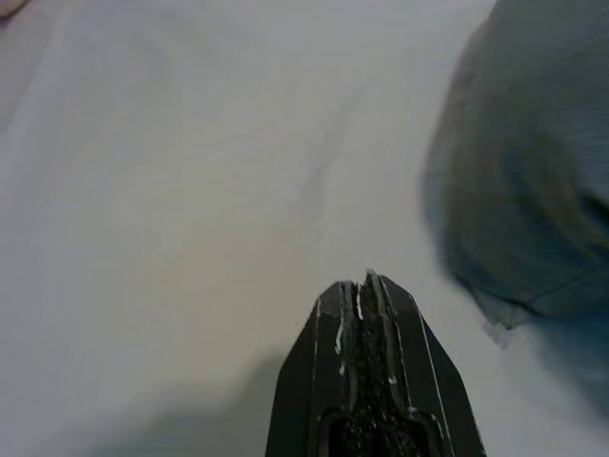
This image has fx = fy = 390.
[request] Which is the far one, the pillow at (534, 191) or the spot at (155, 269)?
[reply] The spot at (155, 269).
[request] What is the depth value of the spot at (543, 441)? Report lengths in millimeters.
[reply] 197 mm.
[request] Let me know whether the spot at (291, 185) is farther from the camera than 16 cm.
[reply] Yes.
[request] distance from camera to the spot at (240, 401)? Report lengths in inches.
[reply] 8.4 in.
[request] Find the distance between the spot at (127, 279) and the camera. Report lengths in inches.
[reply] 10.2 in.
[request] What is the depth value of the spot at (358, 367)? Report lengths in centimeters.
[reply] 7.7 cm.
